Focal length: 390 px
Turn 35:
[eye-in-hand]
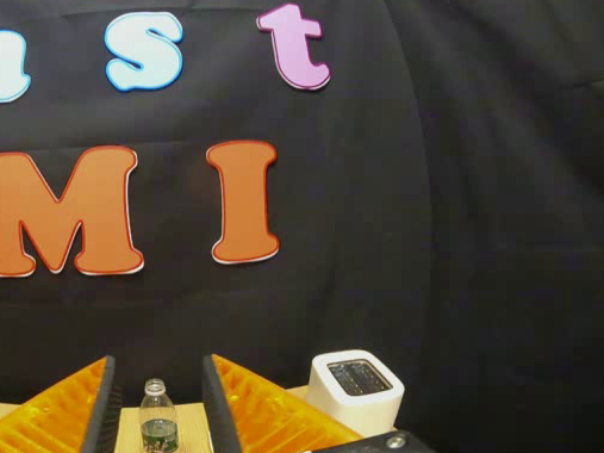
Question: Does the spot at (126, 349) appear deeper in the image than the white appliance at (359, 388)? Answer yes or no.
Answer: Yes

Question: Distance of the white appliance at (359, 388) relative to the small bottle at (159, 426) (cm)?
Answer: The distance is about 32.5 cm.

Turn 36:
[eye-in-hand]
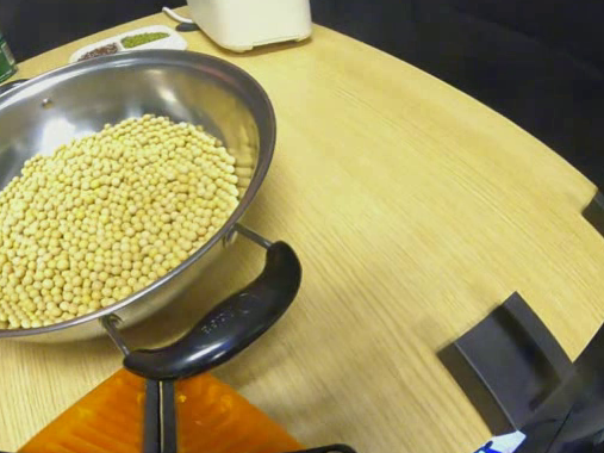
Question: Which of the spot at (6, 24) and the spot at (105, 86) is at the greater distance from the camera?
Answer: The spot at (6, 24), by depth.

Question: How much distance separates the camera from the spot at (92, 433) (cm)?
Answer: It's about 8.1 cm away.

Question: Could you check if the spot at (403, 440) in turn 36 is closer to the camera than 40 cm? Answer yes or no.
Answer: Yes

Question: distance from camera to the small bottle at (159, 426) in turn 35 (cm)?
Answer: Its depth is about 49.6 cm.

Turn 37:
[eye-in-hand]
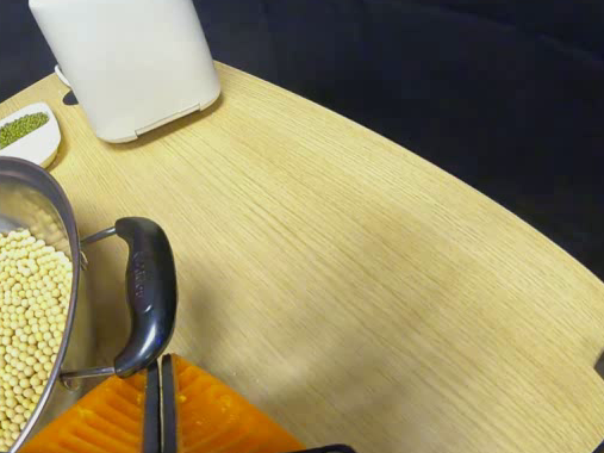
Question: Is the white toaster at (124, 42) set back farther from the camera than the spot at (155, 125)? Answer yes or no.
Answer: No

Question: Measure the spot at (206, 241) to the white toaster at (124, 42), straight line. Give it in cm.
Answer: About 17.4 cm apart.

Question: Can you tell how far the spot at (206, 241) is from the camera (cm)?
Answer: The spot at (206, 241) sits about 23.0 cm away.

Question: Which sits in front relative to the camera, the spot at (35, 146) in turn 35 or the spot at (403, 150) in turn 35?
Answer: It looks like the spot at (35, 146) in turn 35 is nearer.

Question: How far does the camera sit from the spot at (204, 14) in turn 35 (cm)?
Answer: It's roughly 84.4 cm from the lens.

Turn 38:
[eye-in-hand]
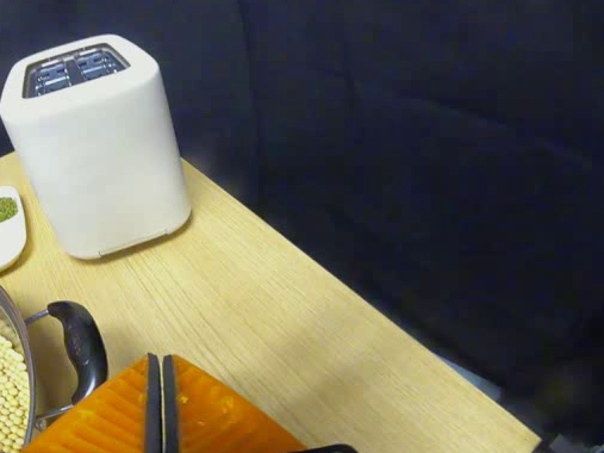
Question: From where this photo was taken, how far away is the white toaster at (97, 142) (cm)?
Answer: I'd say 22.2 cm.

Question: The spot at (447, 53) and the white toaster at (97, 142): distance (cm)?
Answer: Looks like 53.6 cm.

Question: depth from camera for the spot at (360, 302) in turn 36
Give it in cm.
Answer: It's about 20.6 cm away.

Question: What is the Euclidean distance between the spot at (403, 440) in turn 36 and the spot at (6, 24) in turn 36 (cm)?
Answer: It comes to 86.4 cm.

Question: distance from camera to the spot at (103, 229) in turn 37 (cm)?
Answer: Roughly 24.3 cm from the viewpoint.

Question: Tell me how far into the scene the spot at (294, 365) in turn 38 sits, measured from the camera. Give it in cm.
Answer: The spot at (294, 365) in turn 38 sits about 23.7 cm away.

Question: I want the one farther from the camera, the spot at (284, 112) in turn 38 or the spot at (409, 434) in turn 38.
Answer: The spot at (284, 112) in turn 38 is the farther one.

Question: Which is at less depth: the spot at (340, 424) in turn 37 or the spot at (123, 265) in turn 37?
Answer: It's the spot at (340, 424) in turn 37.

